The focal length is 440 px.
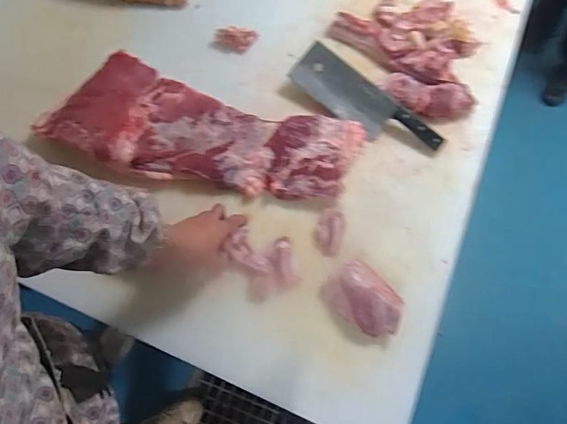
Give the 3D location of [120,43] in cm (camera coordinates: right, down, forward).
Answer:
(-36.2, -37.5, 98.2)

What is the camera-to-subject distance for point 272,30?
1.027 m

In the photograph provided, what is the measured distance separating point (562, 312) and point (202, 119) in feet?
4.850

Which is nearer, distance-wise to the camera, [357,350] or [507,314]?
[357,350]

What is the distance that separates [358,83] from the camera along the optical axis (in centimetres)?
92.7

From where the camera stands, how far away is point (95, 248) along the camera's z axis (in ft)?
1.711

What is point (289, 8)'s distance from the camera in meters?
1.060

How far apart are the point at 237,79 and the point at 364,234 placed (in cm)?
42.2

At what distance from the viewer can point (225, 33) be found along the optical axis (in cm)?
97.9

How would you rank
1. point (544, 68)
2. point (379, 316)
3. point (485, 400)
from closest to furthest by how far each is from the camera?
point (379, 316) < point (485, 400) < point (544, 68)

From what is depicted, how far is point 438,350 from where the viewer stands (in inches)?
65.11

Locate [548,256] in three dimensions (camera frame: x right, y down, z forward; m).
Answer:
(1.005, 0.170, 1.681)

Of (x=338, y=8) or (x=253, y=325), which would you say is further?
(x=338, y=8)

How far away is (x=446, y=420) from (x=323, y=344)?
0.996 meters

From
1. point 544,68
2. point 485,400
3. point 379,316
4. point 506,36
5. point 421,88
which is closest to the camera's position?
point 379,316

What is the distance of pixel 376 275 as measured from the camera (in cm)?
77.9

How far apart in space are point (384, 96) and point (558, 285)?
1186 millimetres

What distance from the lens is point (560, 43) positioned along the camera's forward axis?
6.405ft

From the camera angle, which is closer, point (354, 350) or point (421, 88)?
point (354, 350)

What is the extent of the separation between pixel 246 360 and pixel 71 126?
0.526 m

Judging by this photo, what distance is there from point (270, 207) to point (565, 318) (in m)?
1.330

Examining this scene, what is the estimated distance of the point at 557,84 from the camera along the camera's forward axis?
1.889 m

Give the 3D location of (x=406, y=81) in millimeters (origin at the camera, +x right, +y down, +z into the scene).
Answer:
(264, -280, 950)
